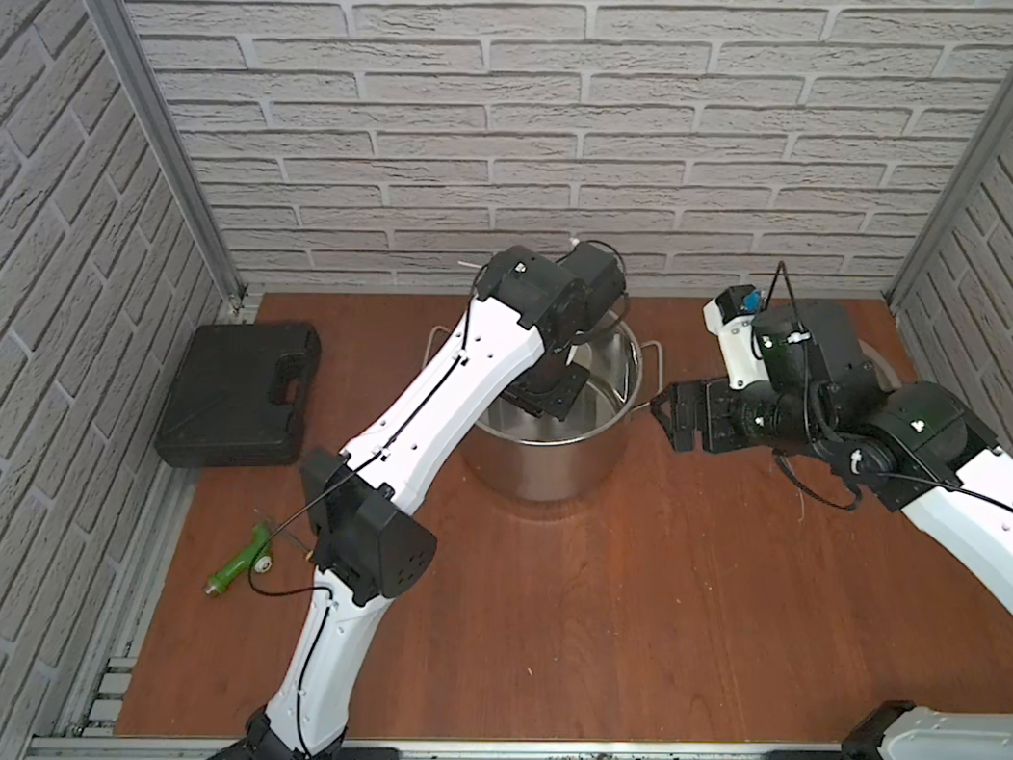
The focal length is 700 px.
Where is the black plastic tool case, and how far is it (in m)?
(241, 391), 1.020 m
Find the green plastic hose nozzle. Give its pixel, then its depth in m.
(245, 559), 0.896 m
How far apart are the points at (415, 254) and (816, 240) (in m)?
0.686
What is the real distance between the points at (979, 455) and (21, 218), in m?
0.913
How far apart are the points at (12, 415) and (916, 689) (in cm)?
106.2
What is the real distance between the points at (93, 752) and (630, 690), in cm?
61.6
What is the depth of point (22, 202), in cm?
74.3
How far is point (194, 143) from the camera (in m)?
1.039
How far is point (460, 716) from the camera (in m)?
0.808
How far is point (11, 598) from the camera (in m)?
0.740
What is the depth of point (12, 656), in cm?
74.7
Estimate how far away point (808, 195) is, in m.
1.119
